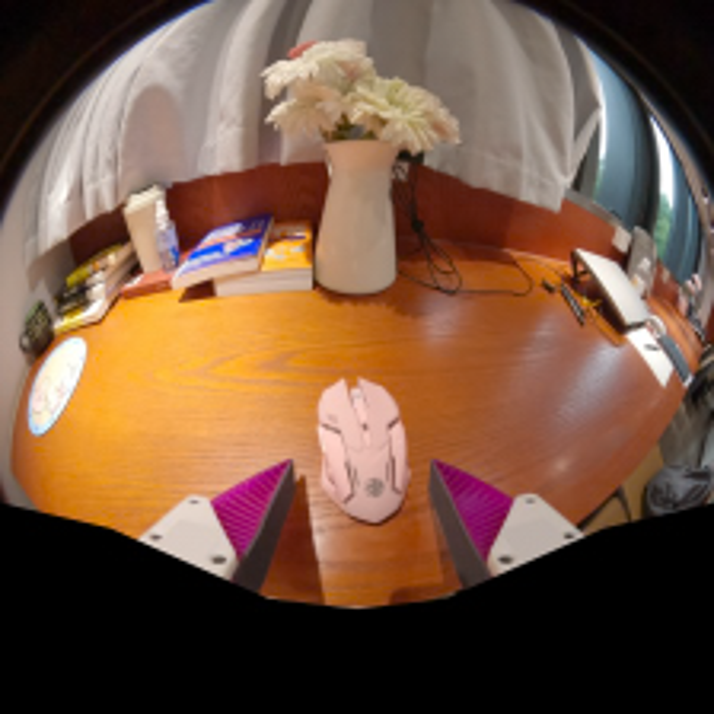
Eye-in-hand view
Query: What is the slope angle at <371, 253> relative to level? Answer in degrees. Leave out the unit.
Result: 78
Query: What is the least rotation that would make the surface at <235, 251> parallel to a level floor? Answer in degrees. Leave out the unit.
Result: 6
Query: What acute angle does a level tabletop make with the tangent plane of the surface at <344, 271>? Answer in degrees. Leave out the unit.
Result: 77
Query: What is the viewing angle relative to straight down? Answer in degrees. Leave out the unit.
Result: 45
